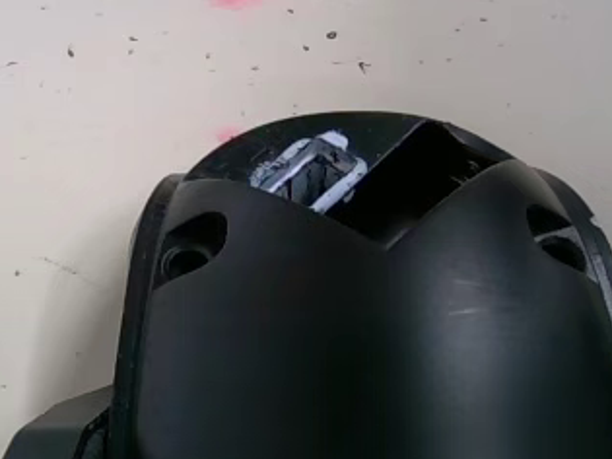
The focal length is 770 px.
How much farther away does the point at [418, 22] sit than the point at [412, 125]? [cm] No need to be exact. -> about 5cm
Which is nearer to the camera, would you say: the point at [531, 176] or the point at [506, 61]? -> the point at [531, 176]
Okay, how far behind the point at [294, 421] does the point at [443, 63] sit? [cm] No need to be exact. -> about 7cm
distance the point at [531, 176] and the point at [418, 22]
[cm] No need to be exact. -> about 6cm
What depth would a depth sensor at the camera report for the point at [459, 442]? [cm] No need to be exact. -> about 7cm
